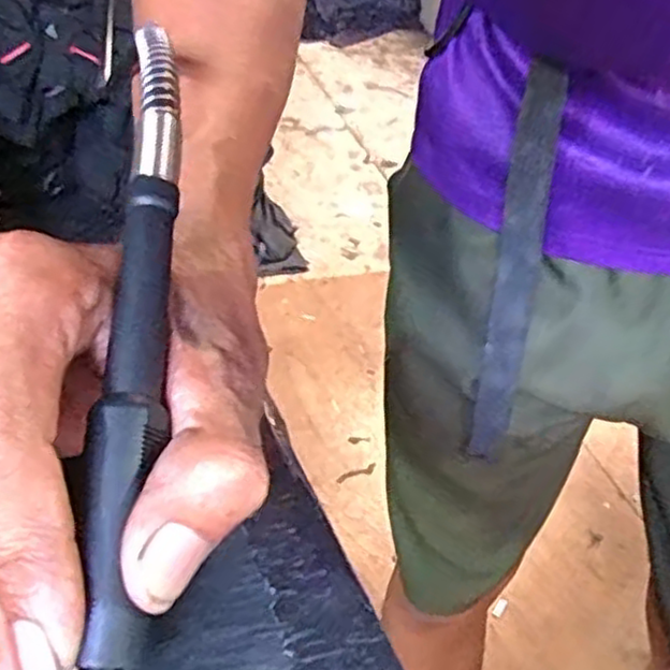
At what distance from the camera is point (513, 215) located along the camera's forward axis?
1.363 feet

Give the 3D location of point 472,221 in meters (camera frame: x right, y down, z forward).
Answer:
(0.084, -0.070, 0.471)

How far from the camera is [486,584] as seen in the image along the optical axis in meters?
0.629

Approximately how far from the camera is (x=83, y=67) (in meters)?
1.618

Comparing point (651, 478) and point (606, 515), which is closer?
point (651, 478)

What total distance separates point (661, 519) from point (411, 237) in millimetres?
286

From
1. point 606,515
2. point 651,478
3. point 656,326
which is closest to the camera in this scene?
point 656,326

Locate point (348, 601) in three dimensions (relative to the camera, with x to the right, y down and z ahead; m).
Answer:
(0.003, 0.070, 0.199)

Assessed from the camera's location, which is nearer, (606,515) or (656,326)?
(656,326)

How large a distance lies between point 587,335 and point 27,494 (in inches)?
15.33

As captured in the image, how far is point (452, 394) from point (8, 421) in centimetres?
38.9

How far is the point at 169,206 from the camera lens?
20.0 cm

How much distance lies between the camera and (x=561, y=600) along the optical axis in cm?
132.2

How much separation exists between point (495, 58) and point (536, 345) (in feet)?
0.559

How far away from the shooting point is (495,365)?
47.5 cm

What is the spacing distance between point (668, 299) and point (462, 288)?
4.71 inches

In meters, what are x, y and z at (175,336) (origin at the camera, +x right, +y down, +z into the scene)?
(-0.041, 0.000, 0.192)

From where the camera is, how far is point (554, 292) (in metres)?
0.465

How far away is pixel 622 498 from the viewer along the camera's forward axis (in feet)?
4.564

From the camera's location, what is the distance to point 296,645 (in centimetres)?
18.9

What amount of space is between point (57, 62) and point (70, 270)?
62.83 inches

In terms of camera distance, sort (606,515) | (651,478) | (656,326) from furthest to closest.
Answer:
1. (606,515)
2. (651,478)
3. (656,326)
